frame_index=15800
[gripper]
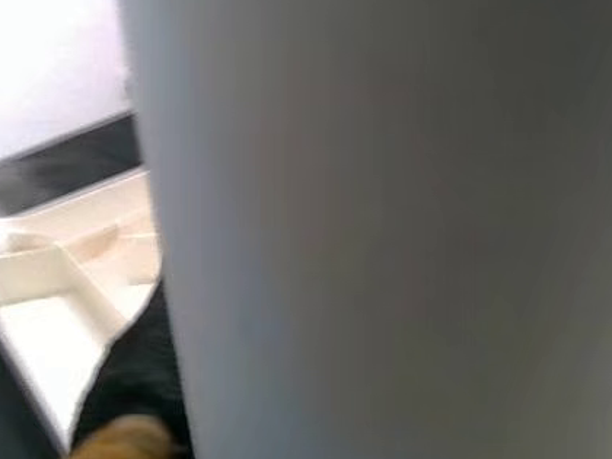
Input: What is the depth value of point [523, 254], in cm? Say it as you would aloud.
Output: four centimetres
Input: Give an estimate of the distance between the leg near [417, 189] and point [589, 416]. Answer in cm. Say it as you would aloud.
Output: three centimetres
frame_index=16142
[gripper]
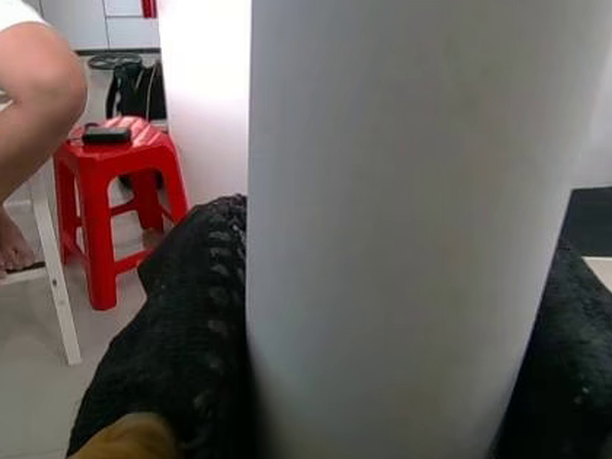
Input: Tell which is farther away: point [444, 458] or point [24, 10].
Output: point [24, 10]
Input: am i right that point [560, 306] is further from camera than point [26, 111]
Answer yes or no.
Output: no
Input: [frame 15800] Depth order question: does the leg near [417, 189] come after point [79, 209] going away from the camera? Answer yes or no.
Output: no
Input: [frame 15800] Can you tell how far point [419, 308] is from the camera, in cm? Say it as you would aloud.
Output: five centimetres
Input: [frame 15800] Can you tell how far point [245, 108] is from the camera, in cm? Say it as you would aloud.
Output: four centimetres
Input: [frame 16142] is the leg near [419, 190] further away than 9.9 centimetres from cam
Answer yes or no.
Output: no
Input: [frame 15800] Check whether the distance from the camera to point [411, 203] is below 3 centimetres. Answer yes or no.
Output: no
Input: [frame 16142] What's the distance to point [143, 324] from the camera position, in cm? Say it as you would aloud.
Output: six centimetres
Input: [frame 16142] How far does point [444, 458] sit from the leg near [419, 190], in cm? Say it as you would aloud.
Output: three centimetres
